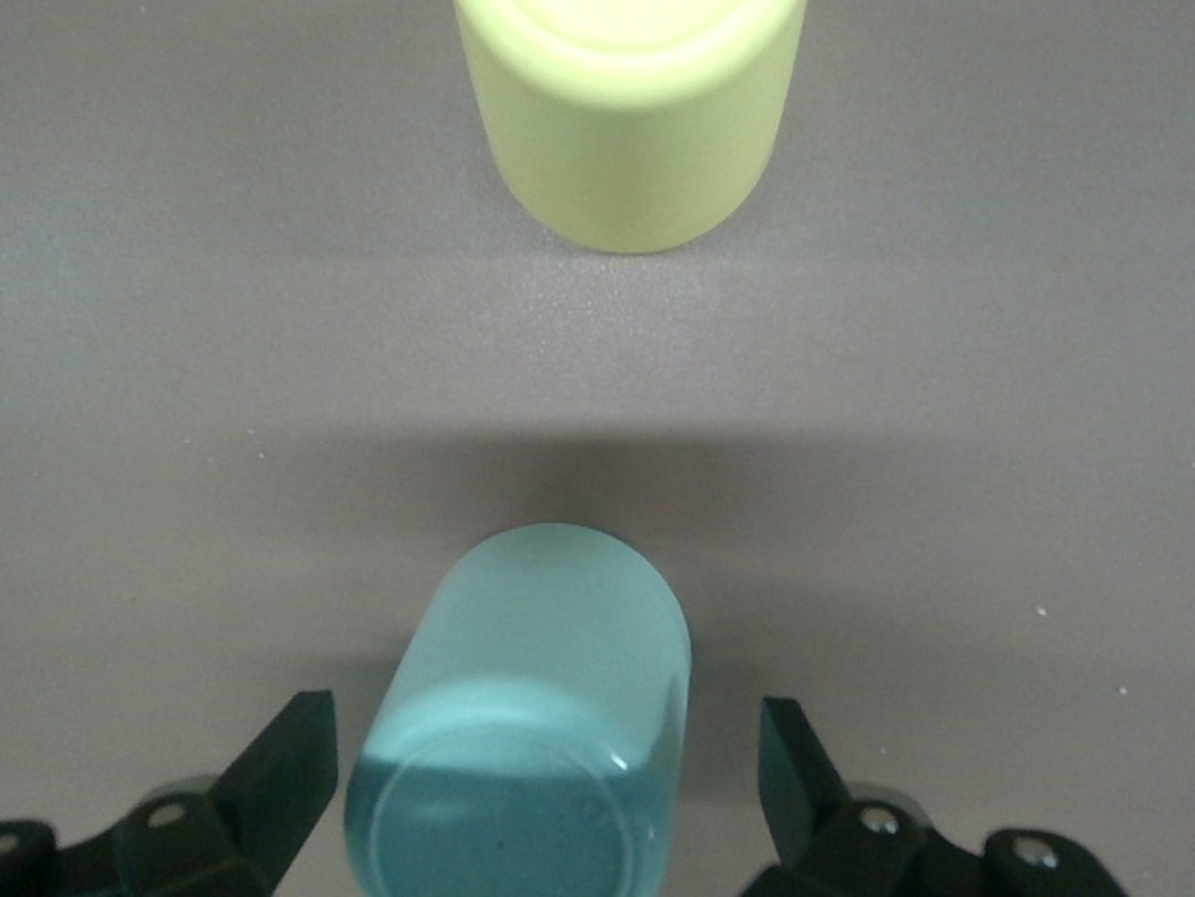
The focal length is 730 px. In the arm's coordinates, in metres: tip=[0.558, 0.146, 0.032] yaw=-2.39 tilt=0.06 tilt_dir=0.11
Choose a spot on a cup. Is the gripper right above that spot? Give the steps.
Cup: pixel (533, 731)
Going straight down, the gripper lands at: (554, 714)
Offset right in the image ≈ 0.002 m
Offset up in the image ≈ 0.018 m (measured parallel to the ground, though from here the point appears below the landing spot)
Image right, in the arm's axes = (cos(yaw), sin(yaw)) = (cos(-2.39), sin(-2.39)) = (-0.731, -0.683)
Image up, in the arm's axes = (-sin(yaw), cos(yaw)) = (0.683, -0.731)
Move = offset right × image right + offset up × image up = 0.002 × (-0.731, -0.683) + 0.018 × (0.683, -0.731) = (0.011, -0.015) m
New position = tip + move = (0.558, 0.146) + (0.011, -0.015) = (0.569, 0.131) m
Distance to move = √(0.011² + (-0.015)²) = 0.019 m
Lined up (within 0.02 m)? 0.019 < 0.02, so yes
